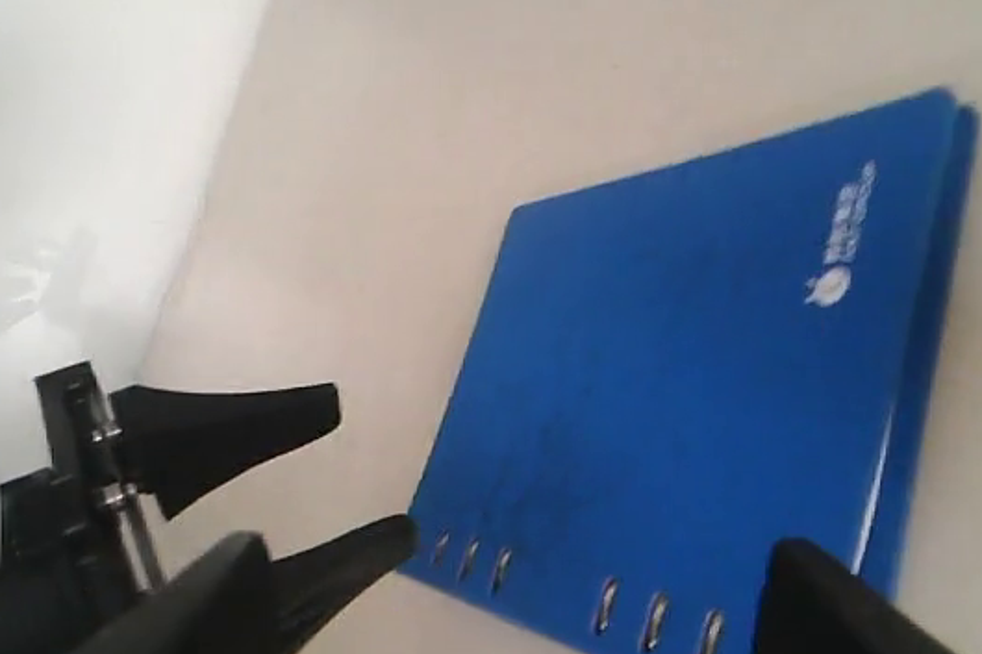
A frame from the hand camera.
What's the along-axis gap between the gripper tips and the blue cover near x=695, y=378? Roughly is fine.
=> 14 cm
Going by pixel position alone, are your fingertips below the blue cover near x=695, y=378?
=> yes
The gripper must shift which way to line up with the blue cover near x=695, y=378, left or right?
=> right
